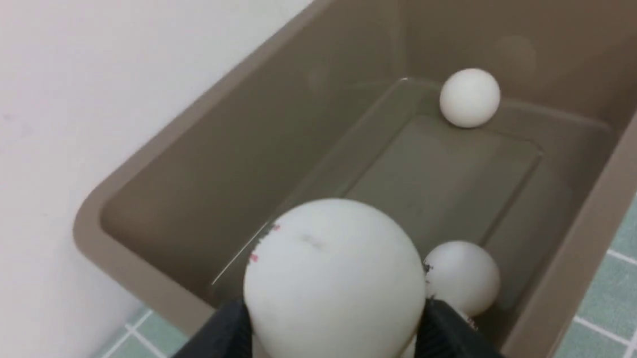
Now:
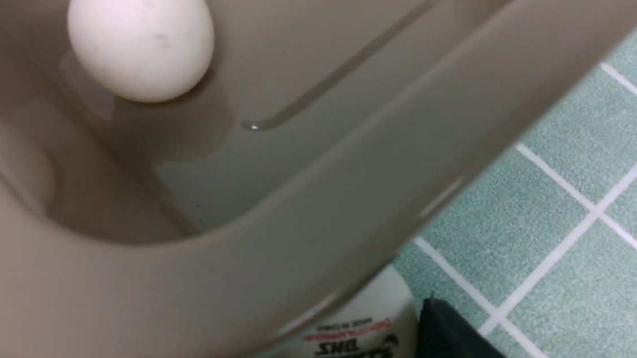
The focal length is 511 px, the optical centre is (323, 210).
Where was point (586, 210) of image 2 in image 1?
[624, 346]
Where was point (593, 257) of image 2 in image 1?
out of view
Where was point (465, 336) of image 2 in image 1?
on the gripper
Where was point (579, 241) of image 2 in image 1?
out of view
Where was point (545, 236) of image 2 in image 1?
out of view
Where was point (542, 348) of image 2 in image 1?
out of view
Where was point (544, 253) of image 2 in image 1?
out of view
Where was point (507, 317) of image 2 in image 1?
out of view
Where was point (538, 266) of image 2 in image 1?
out of view
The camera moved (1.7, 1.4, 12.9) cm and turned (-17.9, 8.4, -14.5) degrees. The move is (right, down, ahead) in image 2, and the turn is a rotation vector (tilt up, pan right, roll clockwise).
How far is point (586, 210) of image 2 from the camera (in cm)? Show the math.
In image 1: (624, 346)
Lens distortion: small
With the camera's turn undone = (624, 346) rotated by (17.9, -8.4, 14.5) degrees = (500, 235)
Shift in x = 500 - 586 = -86 px
Pixels from centre = 500 - 323 = 177 px
Depth = (focal length * move right - pixels from centre * move ahead) / shift = (511 * 1.7 - 177 * 12.9) / (-86) = (868.7 - 2283.3) / (-86) = -1414.6 / (-86) = 16.4 cm
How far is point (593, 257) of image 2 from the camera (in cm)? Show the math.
In image 1: out of view, so can't triangulate
Depth ≈ 15.8 cm
